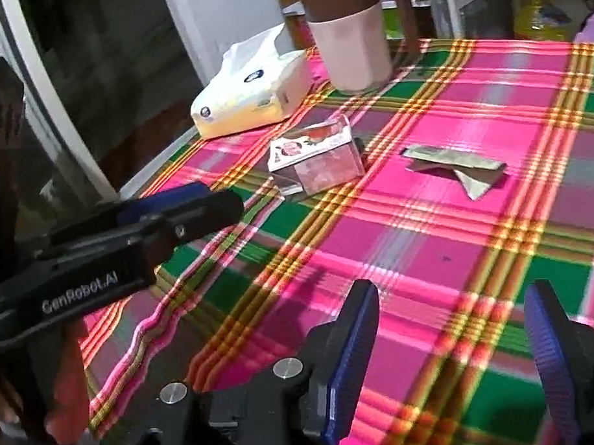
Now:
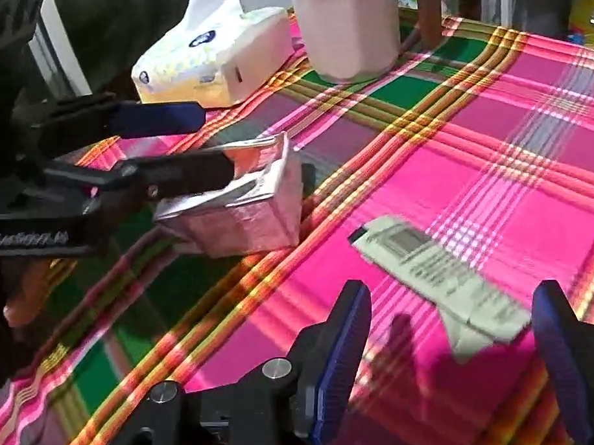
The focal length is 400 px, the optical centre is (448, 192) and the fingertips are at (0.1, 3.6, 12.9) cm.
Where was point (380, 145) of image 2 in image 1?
[398, 119]
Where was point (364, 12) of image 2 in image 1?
[369, 43]
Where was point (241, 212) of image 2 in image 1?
[331, 154]
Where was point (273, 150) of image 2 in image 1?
[339, 124]
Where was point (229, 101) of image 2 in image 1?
[282, 116]
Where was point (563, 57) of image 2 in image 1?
[502, 50]
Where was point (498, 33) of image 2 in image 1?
[457, 43]
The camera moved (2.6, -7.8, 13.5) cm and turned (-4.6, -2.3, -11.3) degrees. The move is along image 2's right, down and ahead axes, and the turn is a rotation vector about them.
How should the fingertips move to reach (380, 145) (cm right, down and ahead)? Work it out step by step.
Match in image 1: (398, 119)
Lens distortion: small
Without the rotation = (398, 119) rotated by (4.6, 2.3, 11.3) degrees = (432, 79)
Disparity in y = 79 - 145 = -66 px
Pixels from centre = 79 - 192 = -113 px
Depth = (focal length * move down - pixels from centre * move ahead) / disparity = (400 * (-7.8) - (-113) * 13.5) / (-66) = (-3120 - (-1525.5)) / (-66) = -1594.5 / (-66) = 24.2 cm
Right of the camera = (x - centre x) * depth / focal length = (380 - 448) * 24.2 / 400 = -4.1 cm
Down from the camera = (y - centre y) * depth / focal length = (145 - 192) * 24.2 / 400 = -2.8 cm
Offset = (right, down, depth) - fingertips = (-4.1, -2.8, 24.2) - (0.1, 3.6, 12.9) = (-4.2, -6.4, 11.3) cm
Would the fingertips close on that exact spot? no
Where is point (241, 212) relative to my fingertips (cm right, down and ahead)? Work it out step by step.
Match in image 1: (331, 154)
Lens distortion: too large to triangulate
Depth by eye: about 16.5 cm
Right of the camera: about -9.4 cm
Down from the camera: about 0.9 cm
Offset = (right, down, depth) - fingertips = (-9.4, 0.9, 16.5) - (0.1, 3.6, 12.9) = (-9.5, -2.7, 3.6) cm
Would the fingertips close on that exact spot? no
